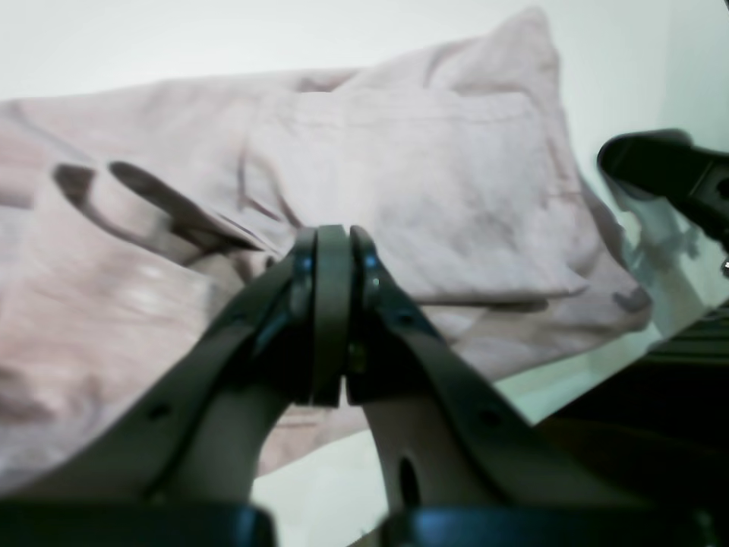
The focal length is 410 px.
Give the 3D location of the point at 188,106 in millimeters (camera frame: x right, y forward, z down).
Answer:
(-81, 185, -77)

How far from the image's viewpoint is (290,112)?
0.201 metres

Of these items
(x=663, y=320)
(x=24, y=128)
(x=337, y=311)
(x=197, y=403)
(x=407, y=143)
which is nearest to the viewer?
(x=197, y=403)

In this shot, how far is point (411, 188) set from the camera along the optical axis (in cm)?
21.7

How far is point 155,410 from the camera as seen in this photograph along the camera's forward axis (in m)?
0.061

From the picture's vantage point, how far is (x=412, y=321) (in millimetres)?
87

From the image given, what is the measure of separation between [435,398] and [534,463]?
1.6 centimetres

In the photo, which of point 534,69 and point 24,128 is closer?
point 24,128

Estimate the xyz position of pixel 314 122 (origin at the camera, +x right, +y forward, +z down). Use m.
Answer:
(-0.026, 0.205, -0.075)

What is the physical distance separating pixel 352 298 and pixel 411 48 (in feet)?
0.642

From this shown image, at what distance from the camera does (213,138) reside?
0.619ft

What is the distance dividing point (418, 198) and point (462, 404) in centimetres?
16.5

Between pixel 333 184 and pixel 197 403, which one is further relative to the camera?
pixel 333 184

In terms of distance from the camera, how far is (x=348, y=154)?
20.9 centimetres

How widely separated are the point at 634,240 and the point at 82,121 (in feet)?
1.115

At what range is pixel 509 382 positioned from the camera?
9.78 inches

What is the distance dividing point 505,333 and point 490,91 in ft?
0.457

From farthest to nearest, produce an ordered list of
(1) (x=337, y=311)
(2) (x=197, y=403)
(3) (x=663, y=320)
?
(3) (x=663, y=320), (1) (x=337, y=311), (2) (x=197, y=403)

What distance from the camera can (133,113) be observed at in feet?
0.574

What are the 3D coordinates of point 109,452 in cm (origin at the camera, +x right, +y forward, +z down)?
(-3.4, 5.2, 2.4)

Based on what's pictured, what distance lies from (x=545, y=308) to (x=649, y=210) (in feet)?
0.423

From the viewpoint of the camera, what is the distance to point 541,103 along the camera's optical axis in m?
0.257

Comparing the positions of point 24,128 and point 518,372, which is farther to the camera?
point 518,372
